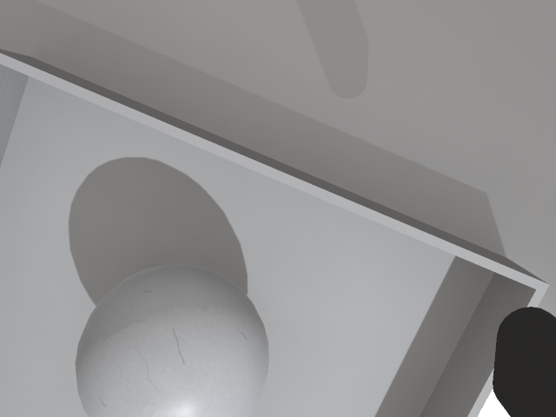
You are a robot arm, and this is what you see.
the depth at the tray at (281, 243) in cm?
17.1
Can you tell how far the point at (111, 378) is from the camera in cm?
12.3
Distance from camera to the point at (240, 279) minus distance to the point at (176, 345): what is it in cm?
5.0
